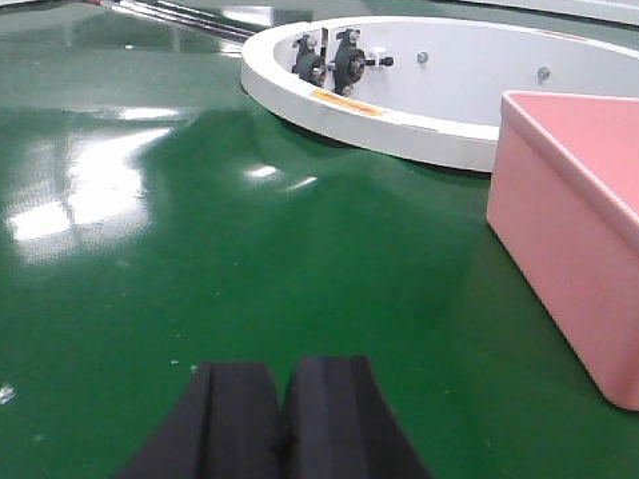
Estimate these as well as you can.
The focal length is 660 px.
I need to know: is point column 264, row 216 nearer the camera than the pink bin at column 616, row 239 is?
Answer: no
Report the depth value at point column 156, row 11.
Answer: around 116.9 cm
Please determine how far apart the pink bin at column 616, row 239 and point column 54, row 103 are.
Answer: around 56.7 cm
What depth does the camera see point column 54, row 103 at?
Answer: around 68.3 cm
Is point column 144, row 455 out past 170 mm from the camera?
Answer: no
